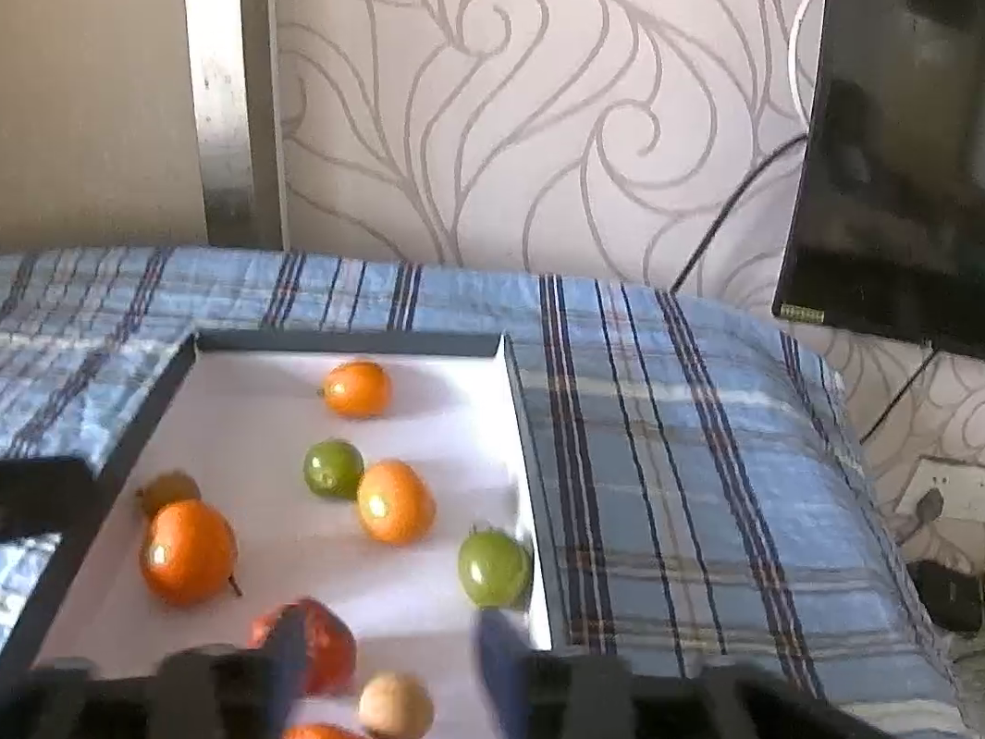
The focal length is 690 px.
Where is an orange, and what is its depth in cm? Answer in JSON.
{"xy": [398, 509], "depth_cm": 26.7}
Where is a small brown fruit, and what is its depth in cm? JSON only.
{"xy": [398, 714], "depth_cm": 19.3}
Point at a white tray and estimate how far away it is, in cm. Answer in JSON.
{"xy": [239, 422], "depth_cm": 35.3}
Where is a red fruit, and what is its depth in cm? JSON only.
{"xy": [331, 643], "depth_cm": 20.6}
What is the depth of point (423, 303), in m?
0.46
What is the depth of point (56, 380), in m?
0.40
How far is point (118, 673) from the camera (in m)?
0.23
